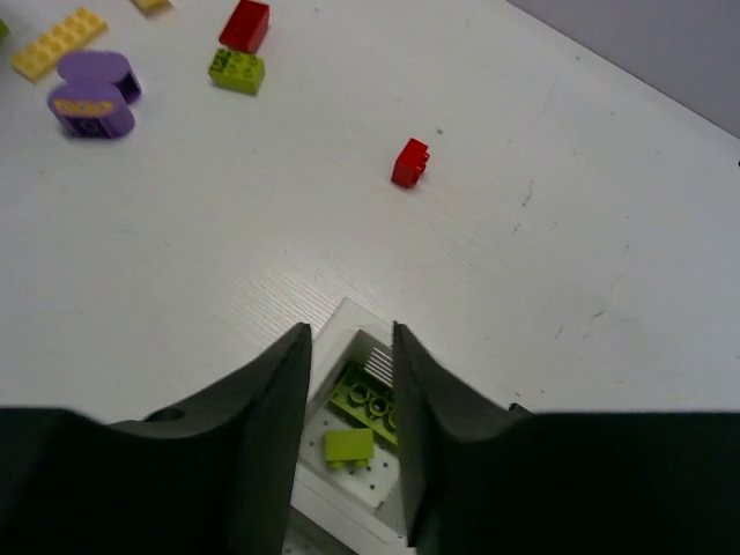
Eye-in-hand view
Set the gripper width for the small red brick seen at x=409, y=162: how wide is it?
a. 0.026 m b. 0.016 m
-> a
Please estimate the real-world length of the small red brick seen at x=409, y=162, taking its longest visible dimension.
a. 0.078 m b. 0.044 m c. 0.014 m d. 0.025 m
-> b
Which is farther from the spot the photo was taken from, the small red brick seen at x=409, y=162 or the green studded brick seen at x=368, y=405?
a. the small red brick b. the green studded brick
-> a
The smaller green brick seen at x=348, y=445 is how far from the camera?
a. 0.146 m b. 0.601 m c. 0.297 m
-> c
